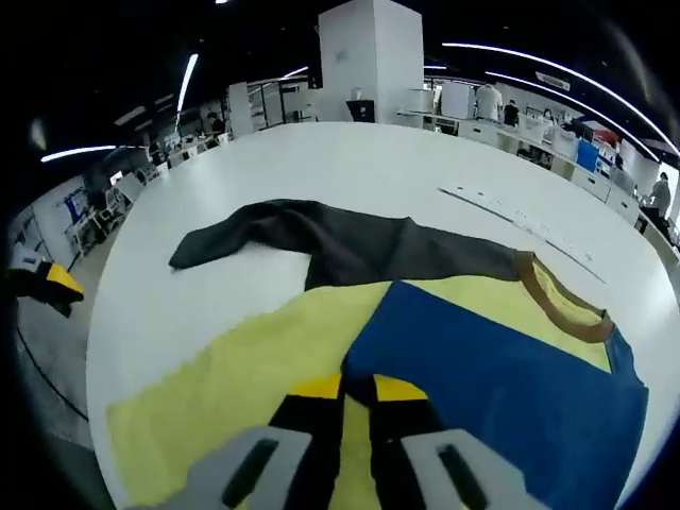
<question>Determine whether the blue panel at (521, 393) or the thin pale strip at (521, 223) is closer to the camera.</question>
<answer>The blue panel.</answer>
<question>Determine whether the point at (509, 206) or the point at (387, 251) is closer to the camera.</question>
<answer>The point at (387, 251).</answer>
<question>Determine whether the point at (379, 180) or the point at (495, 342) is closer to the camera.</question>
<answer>The point at (495, 342).</answer>
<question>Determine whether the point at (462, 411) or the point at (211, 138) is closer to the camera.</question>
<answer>The point at (462, 411).</answer>
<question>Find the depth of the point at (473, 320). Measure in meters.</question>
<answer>~0.139 m.</answer>
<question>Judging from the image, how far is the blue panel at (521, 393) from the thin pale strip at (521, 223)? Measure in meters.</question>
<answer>~0.238 m.</answer>
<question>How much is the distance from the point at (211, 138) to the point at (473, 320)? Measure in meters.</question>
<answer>~5.724 m.</answer>
